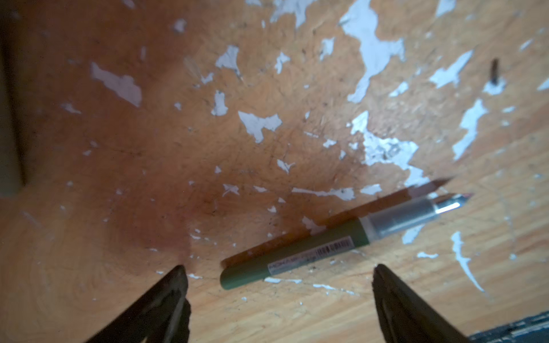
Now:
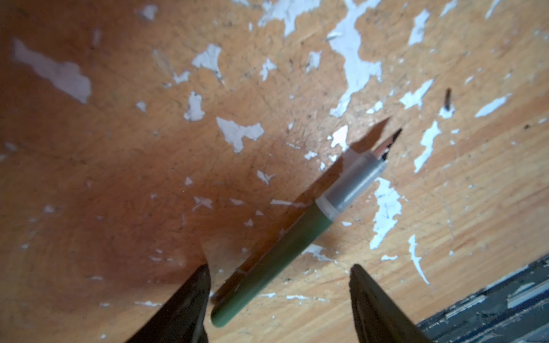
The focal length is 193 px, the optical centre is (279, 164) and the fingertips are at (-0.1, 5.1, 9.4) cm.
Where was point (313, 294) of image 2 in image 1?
[340, 285]
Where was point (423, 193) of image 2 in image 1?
[467, 183]
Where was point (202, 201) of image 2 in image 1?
[230, 188]
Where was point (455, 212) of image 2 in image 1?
[516, 207]
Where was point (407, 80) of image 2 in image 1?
[438, 55]
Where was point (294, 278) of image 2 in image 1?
[320, 267]
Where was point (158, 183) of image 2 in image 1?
[194, 171]
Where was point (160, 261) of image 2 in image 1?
[199, 239]
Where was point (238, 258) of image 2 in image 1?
[264, 242]
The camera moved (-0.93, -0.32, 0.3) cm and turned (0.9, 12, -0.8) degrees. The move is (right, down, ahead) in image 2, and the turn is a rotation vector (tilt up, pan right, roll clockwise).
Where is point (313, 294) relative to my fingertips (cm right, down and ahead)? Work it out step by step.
Same point in image 1: (340, 285)
Lens distortion: small
With the camera's turn undone = (340, 285) rotated by (-0.9, -12, 0.8) degrees = (296, 285)
Parallax in x = 296 - 313 = -17 px
Pixels from centre = 296 - 279 = 17 px
Depth = (focal length * move right - pixels from centre * move ahead) / parallax = (193 * (-0.93) - 17 * 0.3) / (-17) = (-179.49 - 5.1) / (-17) = -184.59 / (-17) = 10.9 cm
Right of the camera ~ 1.9 cm
Down from the camera ~ 6.9 cm
Offset = (right, down, depth) - fingertips = (1.9, 6.9, 10.9) - (-0.1, 5.1, 9.4) = (2.0, 1.8, 1.5) cm
Between the fingers? no
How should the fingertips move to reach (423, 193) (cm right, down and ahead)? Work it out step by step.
Same point in image 1: (467, 183)
Lens distortion: small
With the camera's turn undone = (467, 183) rotated by (-0.9, -12, 0.8) degrees = (401, 185)
Parallax in x = 401 - 423 = -22 px
Pixels from centre = 401 - 279 = 122 px
Depth = (focal length * move right - pixels from centre * move ahead) / parallax = (193 * (-0.93) - 122 * 0.3) / (-22) = (-179.49 - 36.6) / (-22) = -216.09 / (-22) = 9.8 cm
Right of the camera = (x - centre x) * depth / focal length = (423 - 279) * 9.8 / 193 = 7.3 cm
Down from the camera = (y - centre y) * depth / focal length = (193 - 164) * 9.8 / 193 = 1.5 cm
Offset = (right, down, depth) - fingertips = (7.3, 1.5, 9.8) - (-0.1, 5.1, 9.4) = (7.4, -3.6, 0.4) cm
Between the fingers? no
